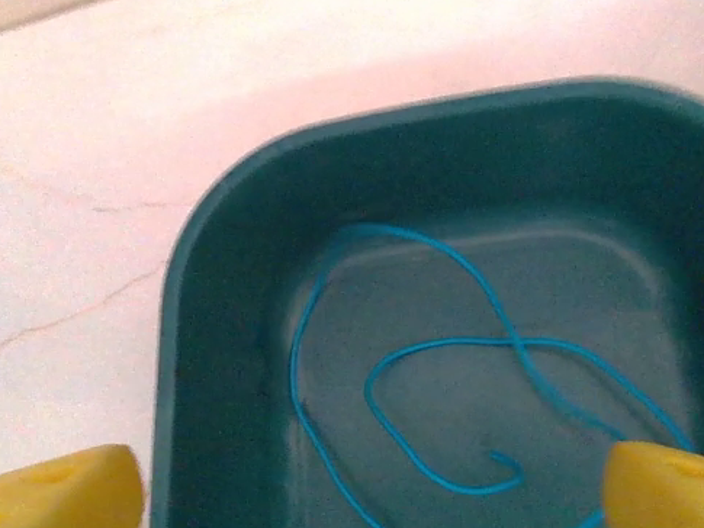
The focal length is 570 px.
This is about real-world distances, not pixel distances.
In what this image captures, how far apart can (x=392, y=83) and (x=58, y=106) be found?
6.50 inches

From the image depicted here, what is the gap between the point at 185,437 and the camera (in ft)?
0.503

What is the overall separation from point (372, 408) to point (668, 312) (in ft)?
0.340

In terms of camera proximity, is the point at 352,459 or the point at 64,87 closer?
the point at 352,459

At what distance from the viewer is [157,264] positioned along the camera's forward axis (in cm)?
24.0

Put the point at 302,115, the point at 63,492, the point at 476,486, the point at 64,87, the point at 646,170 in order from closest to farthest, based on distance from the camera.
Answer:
the point at 63,492 < the point at 646,170 < the point at 476,486 < the point at 302,115 < the point at 64,87

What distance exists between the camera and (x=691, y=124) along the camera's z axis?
0.142 metres

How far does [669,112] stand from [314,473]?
6.11 inches

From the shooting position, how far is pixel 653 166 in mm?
161

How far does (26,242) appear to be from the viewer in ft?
0.851

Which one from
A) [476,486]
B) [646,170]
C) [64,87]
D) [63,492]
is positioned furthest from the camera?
[64,87]

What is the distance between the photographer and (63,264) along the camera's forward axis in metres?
0.251

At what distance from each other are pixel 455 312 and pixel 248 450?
0.274ft

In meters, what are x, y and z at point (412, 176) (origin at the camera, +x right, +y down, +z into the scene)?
(0.019, -0.028, 0.180)

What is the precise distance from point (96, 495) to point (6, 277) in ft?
0.696

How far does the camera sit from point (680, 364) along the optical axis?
0.588 feet

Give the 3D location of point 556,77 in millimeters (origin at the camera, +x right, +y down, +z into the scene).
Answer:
(80, -73, 221)

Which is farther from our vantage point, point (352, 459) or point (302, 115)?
point (302, 115)

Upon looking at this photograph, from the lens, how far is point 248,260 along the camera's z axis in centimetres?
18.3

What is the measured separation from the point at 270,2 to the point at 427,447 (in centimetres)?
20.8

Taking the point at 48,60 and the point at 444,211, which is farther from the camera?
the point at 48,60

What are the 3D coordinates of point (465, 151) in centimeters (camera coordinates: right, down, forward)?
(3.4, -3.4, 17.0)

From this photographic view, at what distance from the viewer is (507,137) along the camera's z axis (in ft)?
0.536
